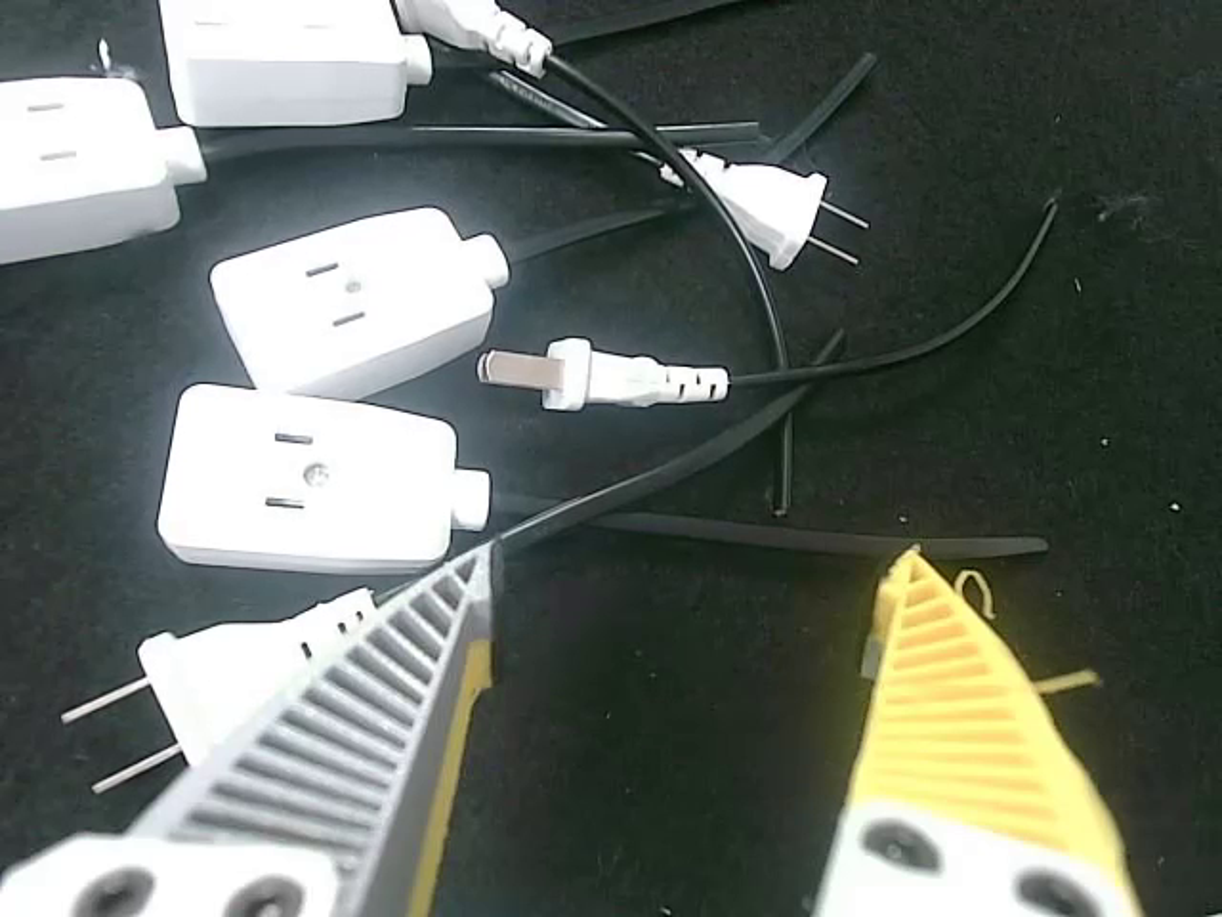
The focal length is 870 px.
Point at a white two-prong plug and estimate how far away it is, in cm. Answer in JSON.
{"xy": [575, 377], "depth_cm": 17.1}
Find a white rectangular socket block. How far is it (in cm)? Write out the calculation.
Pixel: (281, 482)
Opposite edges: (166, 469), (486, 510)
Apparent size = √((486 - 166)² + (510 - 469)²) = 323 px
Actual size ≈ 5.6 cm
Depth = focal length × actual size / apparent size = 870 × 5.6 / 323 = 15.1 cm
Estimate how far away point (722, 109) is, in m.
0.231
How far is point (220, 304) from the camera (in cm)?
16.8
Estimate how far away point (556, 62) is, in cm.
20.1
